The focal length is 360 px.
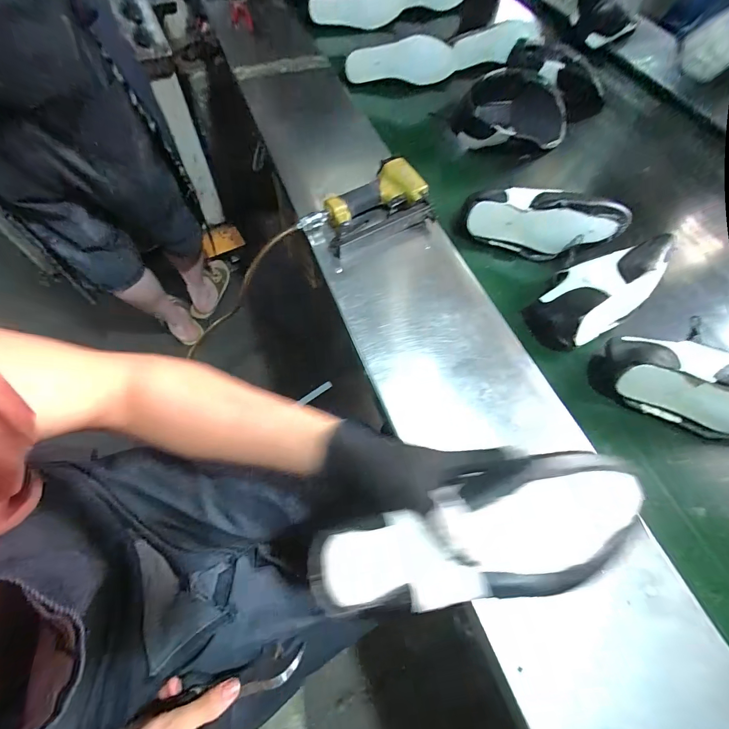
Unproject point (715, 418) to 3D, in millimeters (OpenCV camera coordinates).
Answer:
(474, 72, 483)

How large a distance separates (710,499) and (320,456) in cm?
51.1

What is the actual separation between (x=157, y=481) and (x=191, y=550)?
0.310ft

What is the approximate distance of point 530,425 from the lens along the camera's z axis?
0.450 metres

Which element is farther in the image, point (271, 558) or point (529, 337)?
point (529, 337)

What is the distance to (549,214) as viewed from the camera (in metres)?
0.592

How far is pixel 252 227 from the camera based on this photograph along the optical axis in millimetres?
1610

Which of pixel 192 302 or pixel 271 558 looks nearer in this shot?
pixel 271 558

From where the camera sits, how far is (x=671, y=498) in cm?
45.6

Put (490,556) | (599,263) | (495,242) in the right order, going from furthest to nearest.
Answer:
(495,242) > (599,263) > (490,556)

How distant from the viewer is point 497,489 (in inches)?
11.04

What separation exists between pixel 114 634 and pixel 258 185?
1.419 metres

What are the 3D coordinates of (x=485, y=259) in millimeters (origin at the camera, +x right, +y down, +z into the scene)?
(227, -197, 671)

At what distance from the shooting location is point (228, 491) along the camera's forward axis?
1.467ft

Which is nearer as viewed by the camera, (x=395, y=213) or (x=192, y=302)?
(x=395, y=213)

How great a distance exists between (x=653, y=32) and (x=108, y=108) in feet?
4.576

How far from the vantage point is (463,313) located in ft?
1.764

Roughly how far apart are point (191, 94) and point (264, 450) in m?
1.349

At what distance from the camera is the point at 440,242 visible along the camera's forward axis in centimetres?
61.3

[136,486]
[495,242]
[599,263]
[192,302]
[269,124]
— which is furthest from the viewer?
[192,302]

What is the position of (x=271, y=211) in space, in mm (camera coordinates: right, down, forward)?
(-394, -649, 1513)

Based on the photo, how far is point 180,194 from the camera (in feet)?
2.861

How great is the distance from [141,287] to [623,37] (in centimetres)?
151.6
